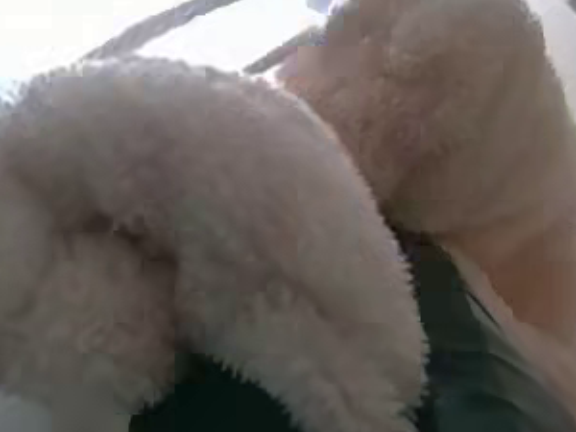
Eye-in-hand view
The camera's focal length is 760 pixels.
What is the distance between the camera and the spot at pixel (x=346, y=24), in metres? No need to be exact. About 0.09 metres
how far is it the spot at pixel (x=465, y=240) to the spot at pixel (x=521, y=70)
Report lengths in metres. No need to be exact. About 0.02 metres
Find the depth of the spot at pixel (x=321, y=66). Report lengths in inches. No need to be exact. About 4 inches
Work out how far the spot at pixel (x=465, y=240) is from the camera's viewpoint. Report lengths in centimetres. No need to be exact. About 10 centimetres
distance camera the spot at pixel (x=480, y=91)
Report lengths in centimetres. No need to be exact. About 8 centimetres
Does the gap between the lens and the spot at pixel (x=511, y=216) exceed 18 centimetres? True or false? False
